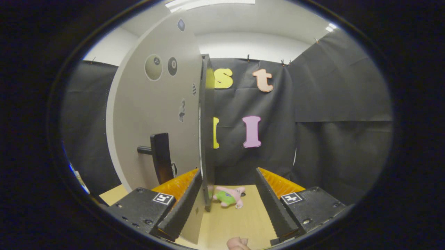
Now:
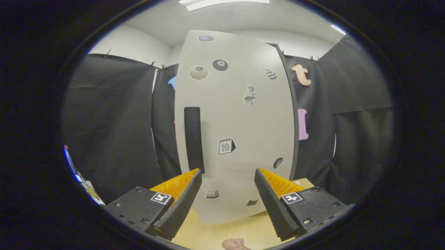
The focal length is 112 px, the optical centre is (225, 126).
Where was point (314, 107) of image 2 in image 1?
[271, 115]
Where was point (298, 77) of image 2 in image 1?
[258, 82]
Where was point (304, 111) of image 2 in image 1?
[257, 118]
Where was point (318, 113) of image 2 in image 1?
[276, 120]
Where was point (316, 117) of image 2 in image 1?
[273, 125]
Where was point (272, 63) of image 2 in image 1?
[186, 80]
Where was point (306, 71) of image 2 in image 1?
[269, 76]
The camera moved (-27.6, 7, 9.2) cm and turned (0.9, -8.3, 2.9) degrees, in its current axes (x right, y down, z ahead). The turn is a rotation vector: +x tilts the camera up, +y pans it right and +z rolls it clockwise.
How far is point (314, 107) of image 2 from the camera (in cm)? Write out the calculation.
Match in image 1: (271, 115)
Lens distortion: too large to triangulate
Estimated depth ≈ 75.0 cm
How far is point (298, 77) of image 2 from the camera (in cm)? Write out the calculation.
Match in image 1: (258, 82)
Lens distortion: too large to triangulate
Estimated depth ≈ 77.6 cm
